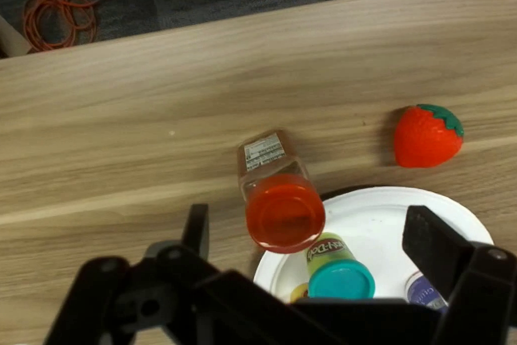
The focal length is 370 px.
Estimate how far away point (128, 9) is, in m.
1.252
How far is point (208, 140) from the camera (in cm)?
29.4
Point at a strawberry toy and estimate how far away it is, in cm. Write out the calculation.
Location: (427, 138)
Edges: (428, 104), (428, 167)
Size in the image = 167 - 104 = 63 px
Real size ≈ 4.5 cm
Distance = focal length · real size / size in the image = 370 · 4.5 / 63 = 26.4 cm
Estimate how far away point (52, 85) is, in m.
0.277
